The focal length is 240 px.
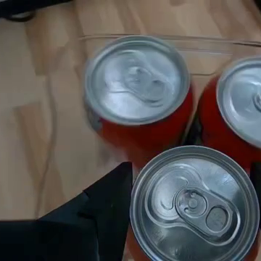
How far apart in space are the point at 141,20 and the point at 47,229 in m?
0.304

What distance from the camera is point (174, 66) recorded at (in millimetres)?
115

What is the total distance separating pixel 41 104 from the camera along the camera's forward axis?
0.269 metres

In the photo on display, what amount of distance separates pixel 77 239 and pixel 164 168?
2.05 inches

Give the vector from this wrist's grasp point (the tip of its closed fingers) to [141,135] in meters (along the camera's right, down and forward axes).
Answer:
(-0.021, -0.016, 0.004)

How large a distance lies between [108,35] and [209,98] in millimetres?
216

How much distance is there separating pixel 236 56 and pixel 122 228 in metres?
0.259

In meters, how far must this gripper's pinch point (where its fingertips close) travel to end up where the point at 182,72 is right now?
0.048

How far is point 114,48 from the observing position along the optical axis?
11.8 centimetres

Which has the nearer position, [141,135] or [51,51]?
[141,135]

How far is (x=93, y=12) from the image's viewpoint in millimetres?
312

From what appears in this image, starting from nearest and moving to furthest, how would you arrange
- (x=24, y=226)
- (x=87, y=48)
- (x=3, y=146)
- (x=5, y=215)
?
(x=24, y=226), (x=5, y=215), (x=3, y=146), (x=87, y=48)

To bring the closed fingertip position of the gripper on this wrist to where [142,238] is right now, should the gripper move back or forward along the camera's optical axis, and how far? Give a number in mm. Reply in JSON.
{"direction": "back", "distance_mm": 22}

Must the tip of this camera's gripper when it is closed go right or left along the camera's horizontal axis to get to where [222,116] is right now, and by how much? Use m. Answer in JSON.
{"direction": "right", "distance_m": 0.018}

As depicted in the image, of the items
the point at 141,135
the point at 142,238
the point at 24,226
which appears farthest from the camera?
the point at 141,135

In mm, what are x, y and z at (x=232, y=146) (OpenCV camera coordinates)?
(50, 8, 110)

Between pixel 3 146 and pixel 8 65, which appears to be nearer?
pixel 3 146

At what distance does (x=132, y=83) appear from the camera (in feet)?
0.369

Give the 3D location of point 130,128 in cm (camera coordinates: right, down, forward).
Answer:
(0.1, -0.1, 10.7)

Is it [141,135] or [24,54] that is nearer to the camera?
[141,135]

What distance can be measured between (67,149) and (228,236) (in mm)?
194

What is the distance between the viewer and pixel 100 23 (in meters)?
0.304

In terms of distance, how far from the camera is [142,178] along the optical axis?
3.67 inches

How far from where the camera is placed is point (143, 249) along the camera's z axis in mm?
83

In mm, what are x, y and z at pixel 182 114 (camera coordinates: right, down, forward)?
(25, -7, 111)

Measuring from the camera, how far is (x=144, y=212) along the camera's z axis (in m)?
0.088

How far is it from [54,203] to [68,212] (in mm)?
178
